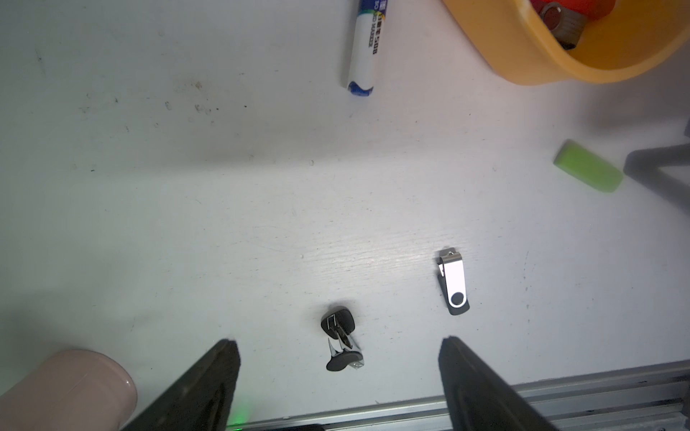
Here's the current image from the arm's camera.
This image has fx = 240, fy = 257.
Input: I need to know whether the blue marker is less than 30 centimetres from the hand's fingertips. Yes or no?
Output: yes
